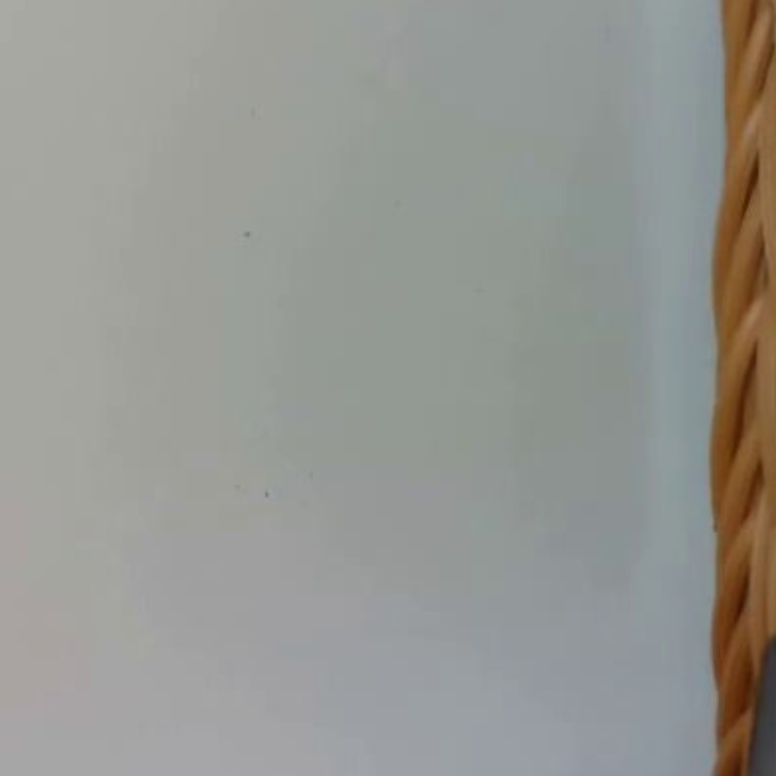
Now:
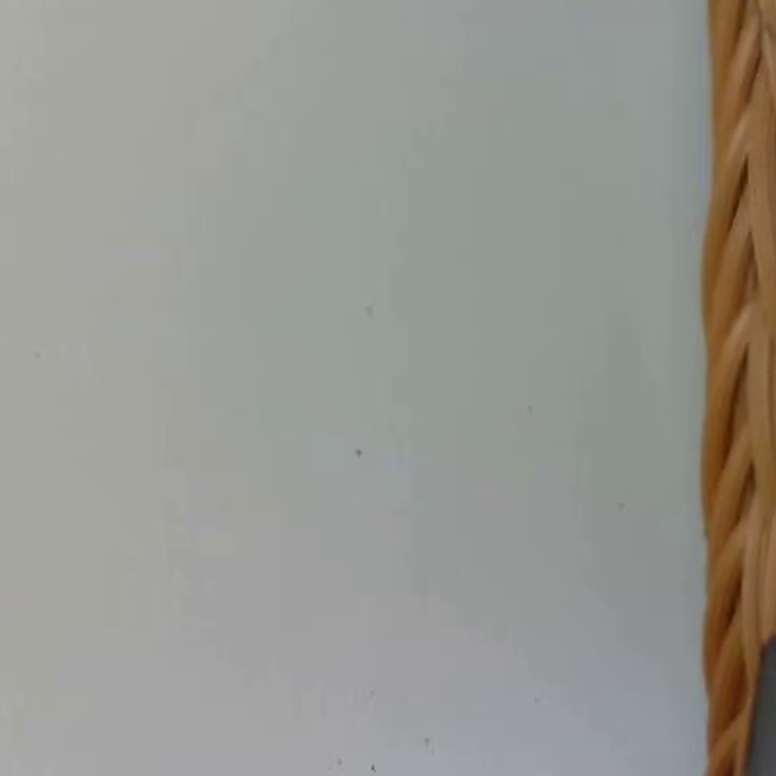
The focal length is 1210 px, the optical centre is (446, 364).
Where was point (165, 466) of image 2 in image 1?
[89, 243]
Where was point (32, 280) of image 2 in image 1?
out of view
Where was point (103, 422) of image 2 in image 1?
[35, 205]
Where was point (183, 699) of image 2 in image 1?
[114, 436]
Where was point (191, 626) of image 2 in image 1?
[118, 377]
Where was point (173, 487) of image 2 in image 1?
[97, 262]
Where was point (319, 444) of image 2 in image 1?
[222, 230]
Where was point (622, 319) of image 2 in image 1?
[485, 130]
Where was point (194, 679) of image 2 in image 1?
[123, 420]
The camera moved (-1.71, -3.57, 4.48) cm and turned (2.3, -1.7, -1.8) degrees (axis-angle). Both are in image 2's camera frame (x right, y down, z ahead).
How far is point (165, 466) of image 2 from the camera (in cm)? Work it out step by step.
Same point in image 1: (89, 243)
Lens distortion: small
Without the rotation = (89, 243) rotated by (-2.3, 1.7, 1.8) degrees = (132, 282)
Shift in y = 282 - 466 = -184 px
Pixels from centre = 282 - 364 = -82 px
Depth = (focal length * move down - pixels from centre * move ahead) / shift = (1210 * (-3.57) - (-82) * 4.48) / (-184) = (-4319.7 - (-367.36)) / (-184) = -3952.34 / (-184) = 21.5 cm
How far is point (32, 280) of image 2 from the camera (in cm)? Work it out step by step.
Same point in image 1: out of view, so can't triangulate
Depth ~ 21.0 cm
